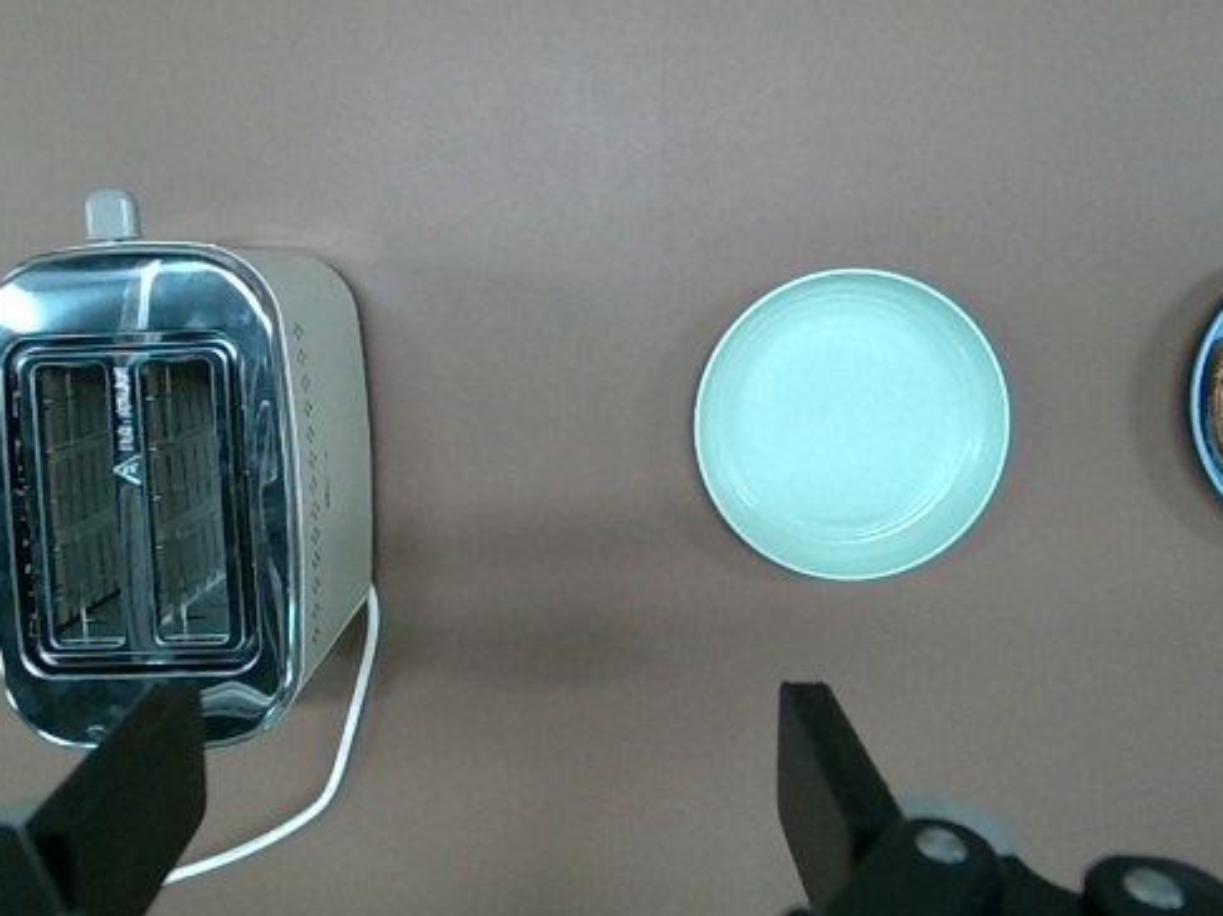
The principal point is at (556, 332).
in camera coordinates (x right, y down, z forward), what is the position of the toaster? use centimeters.
(-19.0, 3.8, 48.6)
